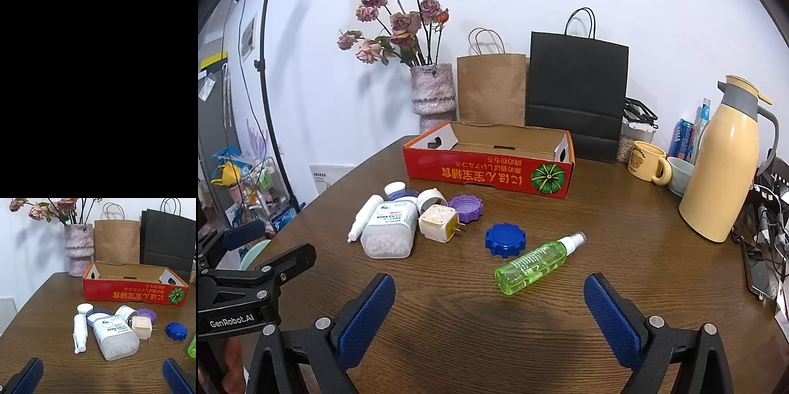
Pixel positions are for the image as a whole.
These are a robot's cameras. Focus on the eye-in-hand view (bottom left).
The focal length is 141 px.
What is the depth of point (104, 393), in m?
0.192
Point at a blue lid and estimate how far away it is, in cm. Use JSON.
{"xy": [177, 331], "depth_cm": 28.3}
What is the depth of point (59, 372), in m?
0.221
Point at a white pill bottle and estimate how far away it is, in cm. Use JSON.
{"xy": [115, 337], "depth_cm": 23.2}
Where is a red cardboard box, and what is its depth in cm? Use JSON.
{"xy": [135, 294], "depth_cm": 39.9}
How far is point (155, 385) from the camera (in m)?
0.199
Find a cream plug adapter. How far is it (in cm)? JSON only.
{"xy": [141, 326], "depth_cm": 27.4}
